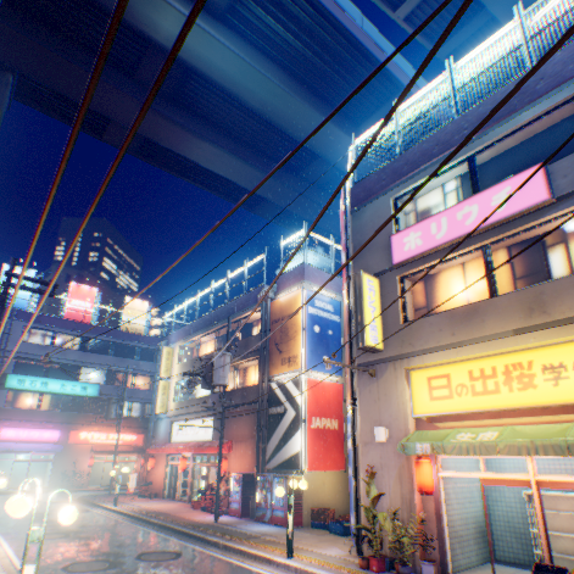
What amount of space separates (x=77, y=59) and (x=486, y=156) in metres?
24.0

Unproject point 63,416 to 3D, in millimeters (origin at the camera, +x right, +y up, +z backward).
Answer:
(-21078, -12390, -35926)

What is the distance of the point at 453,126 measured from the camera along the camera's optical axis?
41.6ft

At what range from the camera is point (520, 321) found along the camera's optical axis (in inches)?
366

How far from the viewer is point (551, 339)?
867 centimetres

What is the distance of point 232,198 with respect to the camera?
125 ft

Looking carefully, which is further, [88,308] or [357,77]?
[88,308]

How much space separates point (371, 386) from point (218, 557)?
7208 mm

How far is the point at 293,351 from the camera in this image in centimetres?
1954

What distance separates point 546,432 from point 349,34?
77.3ft

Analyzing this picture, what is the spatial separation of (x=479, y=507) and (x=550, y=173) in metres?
9.51

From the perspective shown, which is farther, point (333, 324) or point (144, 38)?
point (144, 38)

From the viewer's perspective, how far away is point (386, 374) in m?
11.8

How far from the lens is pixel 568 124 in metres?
10.6

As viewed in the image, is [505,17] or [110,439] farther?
[110,439]

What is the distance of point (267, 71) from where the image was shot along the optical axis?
24827mm

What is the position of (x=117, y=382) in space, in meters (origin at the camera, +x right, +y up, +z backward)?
(-17.96, -10.30, -40.65)

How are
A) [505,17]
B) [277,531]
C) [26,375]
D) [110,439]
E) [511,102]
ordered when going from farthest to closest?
[110,439], [26,375], [505,17], [277,531], [511,102]

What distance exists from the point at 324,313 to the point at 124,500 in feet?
61.0

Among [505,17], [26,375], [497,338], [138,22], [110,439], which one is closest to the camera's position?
[497,338]

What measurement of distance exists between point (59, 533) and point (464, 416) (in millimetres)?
16174

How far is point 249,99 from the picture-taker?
2608 cm

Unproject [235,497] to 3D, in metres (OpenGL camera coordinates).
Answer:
(-2.61, -10.85, -18.90)
